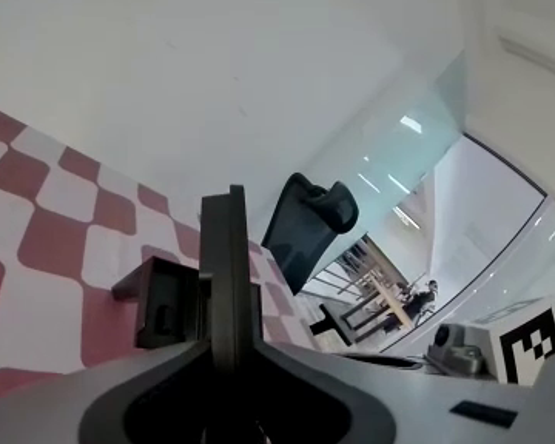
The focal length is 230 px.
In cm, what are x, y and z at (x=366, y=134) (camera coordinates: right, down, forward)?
(53.7, -51.1, 134.3)

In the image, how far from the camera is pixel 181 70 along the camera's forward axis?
69.8cm

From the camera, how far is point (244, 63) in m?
0.80

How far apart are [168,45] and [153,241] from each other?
735mm

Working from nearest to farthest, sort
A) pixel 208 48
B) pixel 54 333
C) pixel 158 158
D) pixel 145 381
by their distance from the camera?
pixel 145 381
pixel 54 333
pixel 208 48
pixel 158 158

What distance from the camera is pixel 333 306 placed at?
350.7cm

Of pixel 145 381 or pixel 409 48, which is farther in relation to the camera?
pixel 409 48

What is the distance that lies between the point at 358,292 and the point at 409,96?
11.449ft

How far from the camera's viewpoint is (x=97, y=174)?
0.950 feet

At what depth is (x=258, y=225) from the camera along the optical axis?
144.3 centimetres

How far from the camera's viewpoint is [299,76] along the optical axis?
938mm

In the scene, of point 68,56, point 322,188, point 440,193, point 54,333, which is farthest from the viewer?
point 440,193

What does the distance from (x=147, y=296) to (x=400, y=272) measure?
13.392 feet

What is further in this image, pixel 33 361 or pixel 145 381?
pixel 33 361

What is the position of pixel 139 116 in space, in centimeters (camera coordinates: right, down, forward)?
(-49.8, -40.3, 72.3)

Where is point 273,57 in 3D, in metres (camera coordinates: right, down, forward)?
(0.008, -0.657, 0.831)

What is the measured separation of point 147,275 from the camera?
0.447 feet

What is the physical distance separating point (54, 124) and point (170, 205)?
0.68 meters

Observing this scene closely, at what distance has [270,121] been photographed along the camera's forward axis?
1019 mm

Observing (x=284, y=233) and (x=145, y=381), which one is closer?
(x=145, y=381)

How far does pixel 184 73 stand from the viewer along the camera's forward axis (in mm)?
712

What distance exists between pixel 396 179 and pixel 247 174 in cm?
126.8

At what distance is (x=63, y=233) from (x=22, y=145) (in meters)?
0.16
